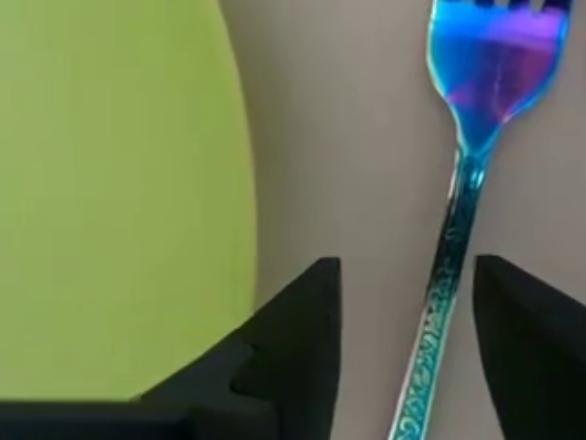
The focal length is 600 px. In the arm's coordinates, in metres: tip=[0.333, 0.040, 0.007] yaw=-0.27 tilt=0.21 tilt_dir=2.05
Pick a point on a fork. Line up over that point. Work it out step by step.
Fork: pixel (479, 121)
Spot straight below the gripper: (409, 256)
Offset right in the image ≈ 0.013 m
Offset up in the image ≈ 0.028 m
Image right, in the arm's axes = (cos(yaw), sin(yaw)) = (cos(-0.27), sin(-0.27)) = (0.964, -0.267)
Image up, in the arm's axes = (-sin(yaw), cos(yaw)) = (0.267, 0.964)
Move = offset right × image right + offset up × image up = 0.013 × (0.964, -0.267) + 0.028 × (0.267, 0.964) = (0.020, 0.024) m
New position = tip + move = (0.333, 0.040) + (0.020, 0.024) = (0.353, 0.064) m
Distance to move = √(0.020² + 0.024²) = 0.031 m
Lined up to begin with (within 0.02 m)? 0.031 ≥ 0.02, so no
